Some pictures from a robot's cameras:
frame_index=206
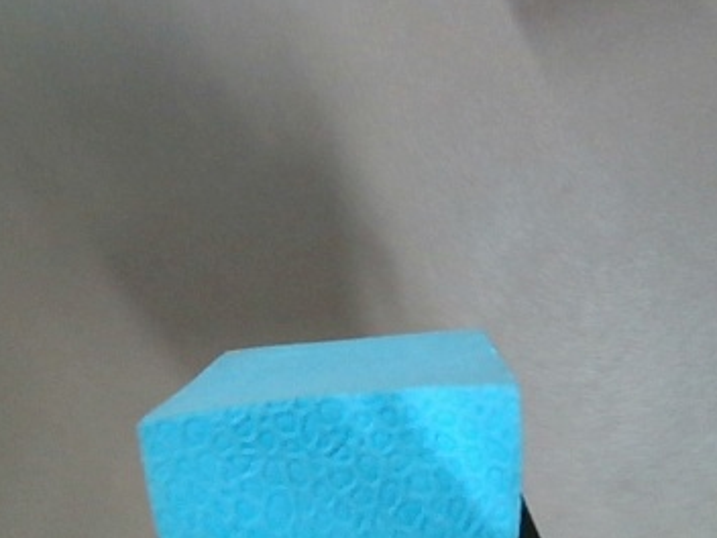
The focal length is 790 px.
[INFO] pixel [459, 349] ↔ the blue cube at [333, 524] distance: 5 cm.
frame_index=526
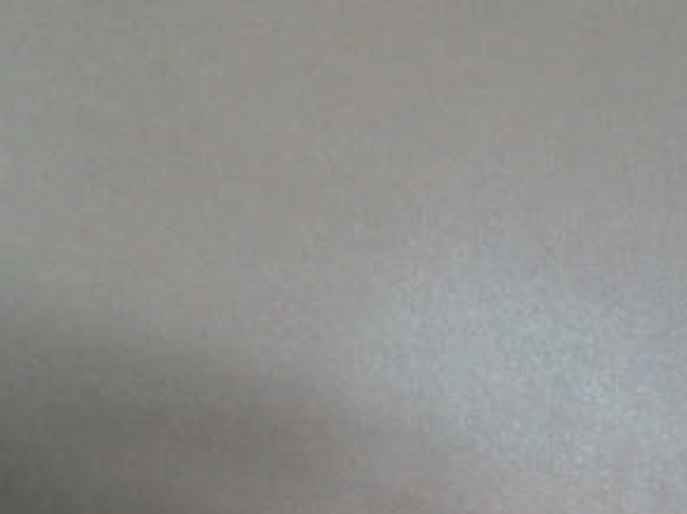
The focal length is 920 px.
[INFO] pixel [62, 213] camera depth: 24 cm.
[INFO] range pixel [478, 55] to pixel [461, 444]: 10 cm.
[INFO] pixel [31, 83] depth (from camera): 24 cm.
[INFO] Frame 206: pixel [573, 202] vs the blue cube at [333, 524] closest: The blue cube at [333, 524].
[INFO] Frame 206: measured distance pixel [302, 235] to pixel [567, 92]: 10 cm.
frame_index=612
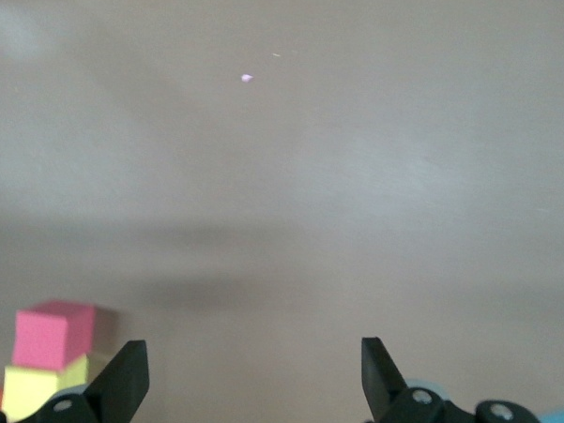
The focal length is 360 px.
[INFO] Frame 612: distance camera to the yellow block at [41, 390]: 40 cm.
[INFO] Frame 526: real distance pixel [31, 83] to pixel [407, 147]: 9 cm.
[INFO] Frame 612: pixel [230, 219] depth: 45 cm.
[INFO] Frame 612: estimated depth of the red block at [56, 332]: 40 cm.
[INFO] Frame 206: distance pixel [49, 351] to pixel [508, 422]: 20 cm.
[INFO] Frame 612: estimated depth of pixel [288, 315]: 45 cm.
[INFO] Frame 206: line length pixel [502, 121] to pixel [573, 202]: 4 cm.
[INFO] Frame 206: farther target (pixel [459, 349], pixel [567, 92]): Pixel [567, 92].
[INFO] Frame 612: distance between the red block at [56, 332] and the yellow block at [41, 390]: 7 cm.
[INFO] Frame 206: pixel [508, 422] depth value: 12 cm.
